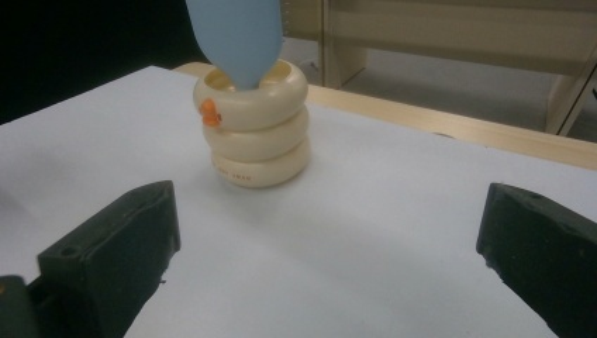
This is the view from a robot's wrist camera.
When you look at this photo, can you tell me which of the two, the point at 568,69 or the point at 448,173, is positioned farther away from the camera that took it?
point at 568,69

